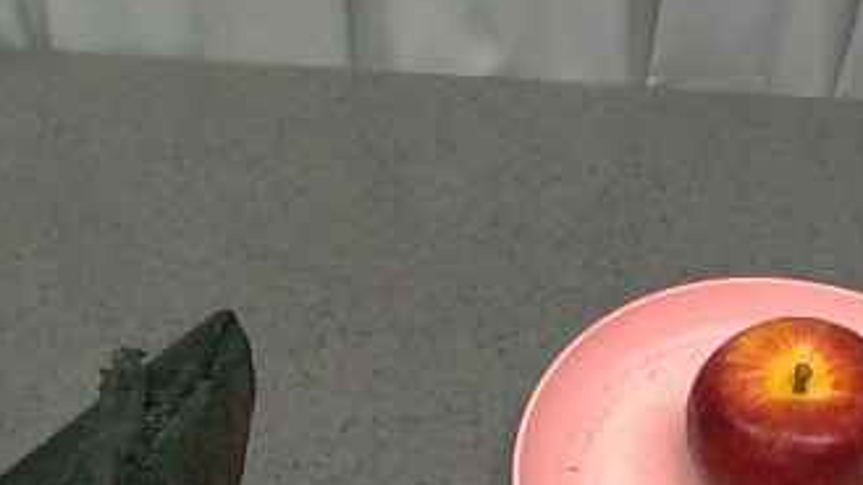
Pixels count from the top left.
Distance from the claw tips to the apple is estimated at 283 millimeters.
